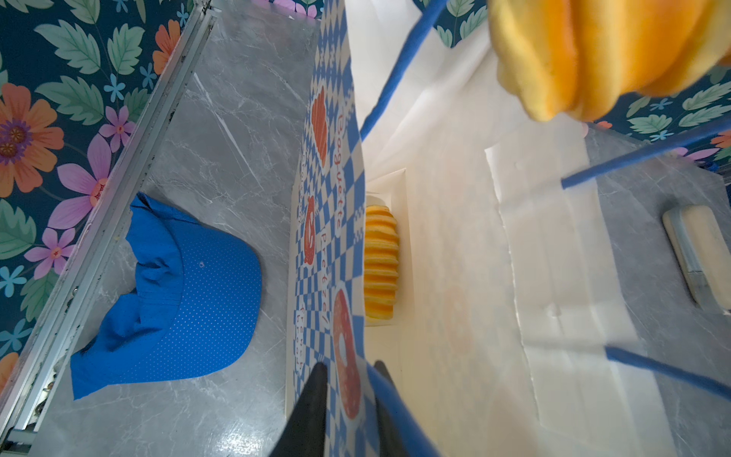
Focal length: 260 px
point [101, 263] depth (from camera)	34cm
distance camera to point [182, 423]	29cm
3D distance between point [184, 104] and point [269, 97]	12cm
